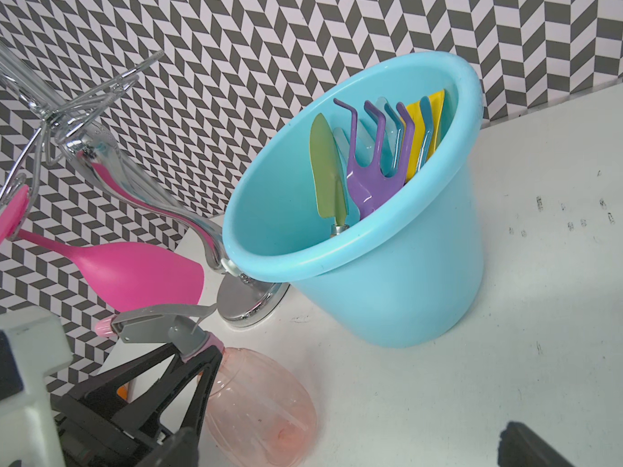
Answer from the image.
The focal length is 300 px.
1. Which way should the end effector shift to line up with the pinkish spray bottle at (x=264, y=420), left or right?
Left
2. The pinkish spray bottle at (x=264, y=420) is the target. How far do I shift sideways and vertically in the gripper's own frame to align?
6.2 centimetres to the left / 14.7 centimetres down
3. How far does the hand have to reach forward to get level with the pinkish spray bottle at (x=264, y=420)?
11.7 centimetres
